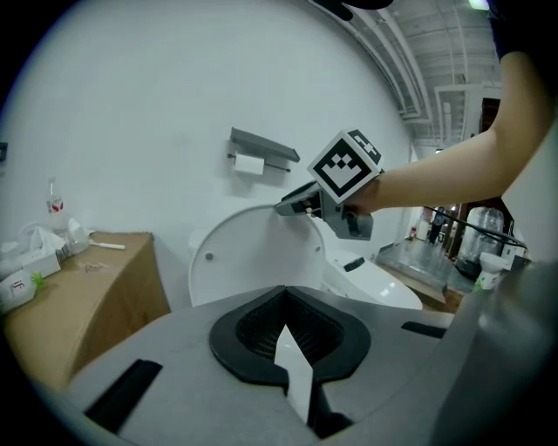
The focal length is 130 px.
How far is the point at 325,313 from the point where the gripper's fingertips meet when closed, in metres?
0.047

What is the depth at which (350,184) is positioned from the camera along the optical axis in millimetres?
145

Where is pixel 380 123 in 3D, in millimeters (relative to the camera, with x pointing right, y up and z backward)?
(1016, 1031, -986)

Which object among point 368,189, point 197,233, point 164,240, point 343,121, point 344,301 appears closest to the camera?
point 344,301

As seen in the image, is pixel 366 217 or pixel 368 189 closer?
pixel 368 189

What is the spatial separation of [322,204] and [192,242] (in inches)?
10.82

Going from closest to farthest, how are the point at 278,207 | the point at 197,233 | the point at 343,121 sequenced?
the point at 278,207 → the point at 197,233 → the point at 343,121

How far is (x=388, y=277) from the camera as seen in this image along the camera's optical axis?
0.683 m

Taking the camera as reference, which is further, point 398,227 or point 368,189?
point 398,227

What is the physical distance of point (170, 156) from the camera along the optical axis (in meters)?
0.356

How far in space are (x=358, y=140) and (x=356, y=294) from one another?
689 millimetres

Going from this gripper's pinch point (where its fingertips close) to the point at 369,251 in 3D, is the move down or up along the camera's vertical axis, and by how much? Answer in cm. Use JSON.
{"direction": "down", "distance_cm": 29.0}

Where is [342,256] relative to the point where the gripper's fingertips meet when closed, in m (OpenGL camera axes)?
(0.386, -0.173, -0.705)

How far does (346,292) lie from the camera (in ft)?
1.978

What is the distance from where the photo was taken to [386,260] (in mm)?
1516

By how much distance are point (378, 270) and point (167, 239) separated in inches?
46.43

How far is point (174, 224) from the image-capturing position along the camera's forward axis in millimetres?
424

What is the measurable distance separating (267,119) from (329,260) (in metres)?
0.814

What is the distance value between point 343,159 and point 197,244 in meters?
0.299

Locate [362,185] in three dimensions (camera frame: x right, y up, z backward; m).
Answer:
(0.094, 0.043, -0.139)

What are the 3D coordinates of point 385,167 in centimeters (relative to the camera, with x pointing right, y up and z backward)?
(115.1, 61.2, -119.3)

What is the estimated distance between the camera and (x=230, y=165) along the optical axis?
0.478 m

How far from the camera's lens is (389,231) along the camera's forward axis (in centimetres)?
169.6

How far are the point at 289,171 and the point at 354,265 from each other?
2.196 ft

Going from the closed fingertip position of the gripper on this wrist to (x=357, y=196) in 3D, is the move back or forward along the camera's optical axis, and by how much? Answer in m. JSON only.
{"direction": "forward", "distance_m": 0.065}

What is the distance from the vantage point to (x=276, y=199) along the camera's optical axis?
62.1 cm

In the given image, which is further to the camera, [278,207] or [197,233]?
[197,233]
